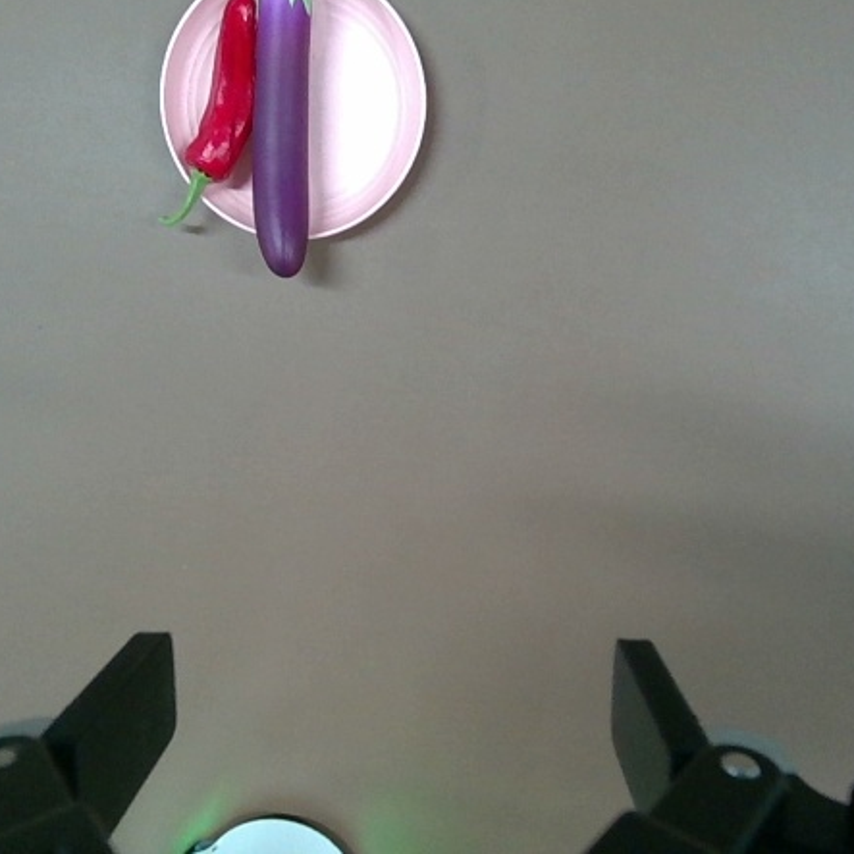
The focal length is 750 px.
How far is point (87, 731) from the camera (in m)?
0.12
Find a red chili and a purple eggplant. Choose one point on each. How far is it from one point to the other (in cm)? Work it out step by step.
Red chili: pixel (211, 155), depth ≈ 54.2 cm
Purple eggplant: pixel (284, 33), depth ≈ 51.0 cm
Gap in the image plane ≈ 9.5 cm
Depth gap = 54.2 - 51.0 = 3.2 cm
Distance = √(gap in the image plane² + depth gap²) = √(9.5² + 3.2²) = 10.0 cm
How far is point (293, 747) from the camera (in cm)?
66.7
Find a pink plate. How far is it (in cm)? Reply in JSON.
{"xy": [369, 87], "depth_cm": 55.6}
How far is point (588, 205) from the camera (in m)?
0.57
